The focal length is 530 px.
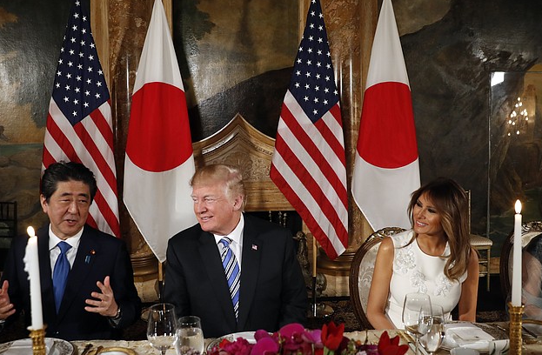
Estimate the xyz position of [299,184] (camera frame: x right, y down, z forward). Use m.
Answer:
(0.25, 0.06, 4.60)

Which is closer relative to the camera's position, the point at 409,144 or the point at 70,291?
the point at 70,291

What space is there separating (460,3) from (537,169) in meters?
2.43

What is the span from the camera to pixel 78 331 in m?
2.78

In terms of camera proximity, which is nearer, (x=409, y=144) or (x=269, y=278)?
(x=269, y=278)

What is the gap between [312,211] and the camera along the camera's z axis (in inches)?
183

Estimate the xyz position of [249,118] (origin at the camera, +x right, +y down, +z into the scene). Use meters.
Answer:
(-0.26, -0.72, 6.52)

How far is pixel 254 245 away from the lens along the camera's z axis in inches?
110

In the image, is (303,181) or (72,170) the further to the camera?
(303,181)

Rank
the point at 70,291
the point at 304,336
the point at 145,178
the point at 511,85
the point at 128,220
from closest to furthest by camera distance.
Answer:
1. the point at 304,336
2. the point at 70,291
3. the point at 145,178
4. the point at 128,220
5. the point at 511,85

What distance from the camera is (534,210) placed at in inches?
278

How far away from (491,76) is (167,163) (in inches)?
180

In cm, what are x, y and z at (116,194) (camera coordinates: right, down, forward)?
(-132, 15, 457)

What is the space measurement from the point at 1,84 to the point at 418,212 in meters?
5.46

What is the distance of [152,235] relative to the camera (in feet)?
15.5

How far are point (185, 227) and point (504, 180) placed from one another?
4444mm

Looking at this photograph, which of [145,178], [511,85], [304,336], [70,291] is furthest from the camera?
[511,85]

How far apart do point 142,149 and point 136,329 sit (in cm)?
175

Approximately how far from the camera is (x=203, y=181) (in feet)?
9.09

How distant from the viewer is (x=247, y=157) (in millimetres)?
6201

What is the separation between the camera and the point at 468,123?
22.5 feet

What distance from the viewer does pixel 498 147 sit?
22.7 feet

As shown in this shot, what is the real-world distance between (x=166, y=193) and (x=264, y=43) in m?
2.69
